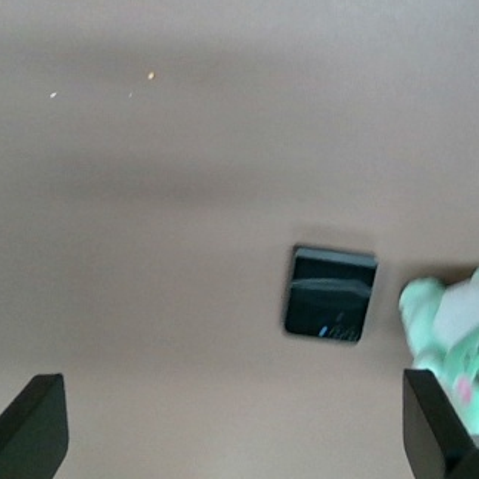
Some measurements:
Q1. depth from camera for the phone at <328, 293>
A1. 0.495 m

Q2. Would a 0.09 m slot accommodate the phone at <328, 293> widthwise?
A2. Yep

